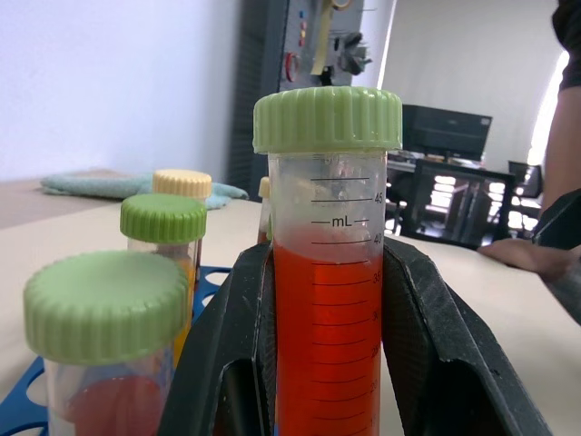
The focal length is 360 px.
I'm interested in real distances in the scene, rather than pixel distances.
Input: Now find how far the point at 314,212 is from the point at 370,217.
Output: 13 mm
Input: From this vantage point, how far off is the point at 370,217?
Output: 78 mm
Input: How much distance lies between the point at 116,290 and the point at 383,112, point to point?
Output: 77 mm
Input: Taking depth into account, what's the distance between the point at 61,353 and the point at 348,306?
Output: 67 mm
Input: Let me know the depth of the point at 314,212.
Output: 76 mm
